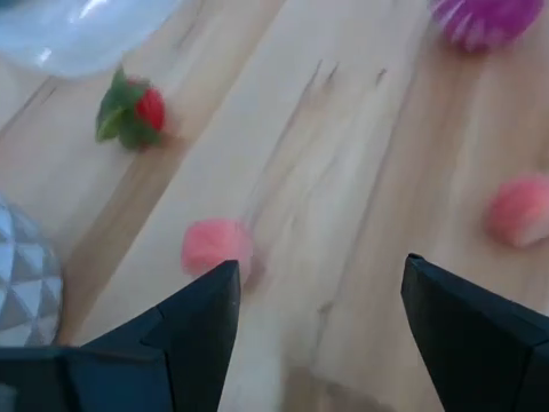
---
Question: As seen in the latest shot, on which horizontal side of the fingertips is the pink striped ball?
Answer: right

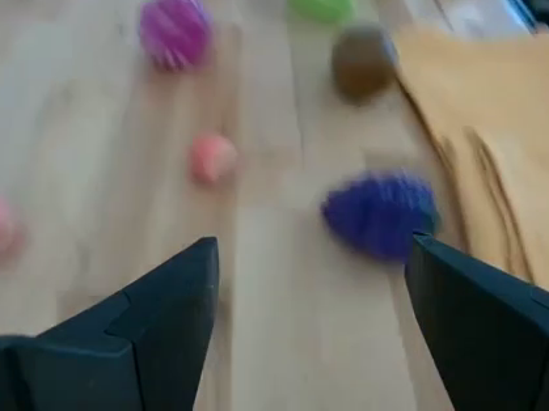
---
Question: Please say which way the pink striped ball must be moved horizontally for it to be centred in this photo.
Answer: right

